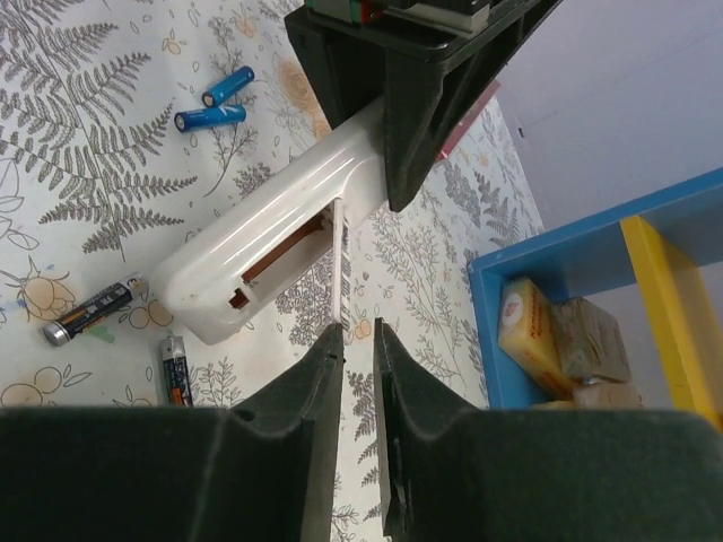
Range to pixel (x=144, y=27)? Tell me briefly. Close to 24.3 centimeters.
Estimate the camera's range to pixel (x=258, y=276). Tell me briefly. I'd say 17.2 centimeters.
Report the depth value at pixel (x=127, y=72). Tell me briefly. I'd say 22.8 centimeters.
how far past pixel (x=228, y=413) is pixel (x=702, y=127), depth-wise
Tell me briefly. 44.8 centimeters, approximately.
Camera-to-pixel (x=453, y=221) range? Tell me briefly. 41.7 centimeters from the camera.
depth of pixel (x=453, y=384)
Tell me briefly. The camera is 34.3 centimeters from pixel (x=453, y=384).
